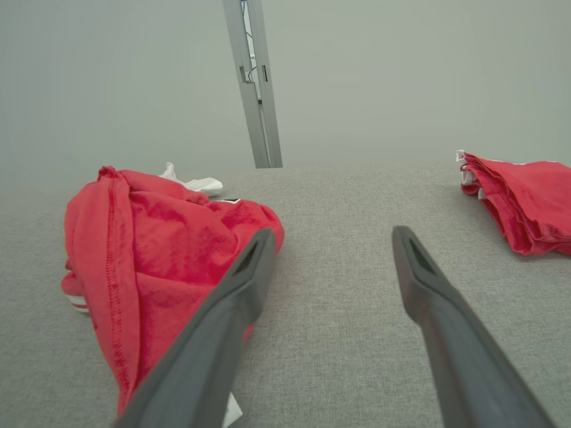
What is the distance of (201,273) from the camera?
22.2 centimetres

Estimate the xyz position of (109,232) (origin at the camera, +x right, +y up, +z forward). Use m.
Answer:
(-0.132, -0.014, 0.237)

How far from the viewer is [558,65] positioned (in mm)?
590

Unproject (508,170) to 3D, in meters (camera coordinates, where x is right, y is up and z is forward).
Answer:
(0.232, 0.045, 0.279)

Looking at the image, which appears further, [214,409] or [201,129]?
[201,129]

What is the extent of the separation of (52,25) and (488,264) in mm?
977

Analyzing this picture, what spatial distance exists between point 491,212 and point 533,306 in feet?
0.412

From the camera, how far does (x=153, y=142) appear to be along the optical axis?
0.836 meters

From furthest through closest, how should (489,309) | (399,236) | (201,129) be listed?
(201,129) > (489,309) > (399,236)

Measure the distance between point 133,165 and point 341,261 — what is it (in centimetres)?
79.2

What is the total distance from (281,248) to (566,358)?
0.240 meters

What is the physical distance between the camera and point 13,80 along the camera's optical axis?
2.596 feet

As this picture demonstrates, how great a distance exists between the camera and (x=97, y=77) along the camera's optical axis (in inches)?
29.87

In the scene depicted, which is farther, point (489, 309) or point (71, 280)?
point (71, 280)

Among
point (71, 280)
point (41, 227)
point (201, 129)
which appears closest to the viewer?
point (71, 280)

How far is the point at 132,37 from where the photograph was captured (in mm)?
698

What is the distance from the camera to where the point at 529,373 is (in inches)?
6.78

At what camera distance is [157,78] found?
0.742 m

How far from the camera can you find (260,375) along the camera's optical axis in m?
0.200

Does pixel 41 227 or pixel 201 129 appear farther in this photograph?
pixel 201 129

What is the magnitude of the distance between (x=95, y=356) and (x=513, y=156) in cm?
93.3

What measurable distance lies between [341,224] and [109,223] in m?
0.213

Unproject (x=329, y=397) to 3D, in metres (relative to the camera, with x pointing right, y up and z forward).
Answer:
(0.028, -0.117, 0.184)
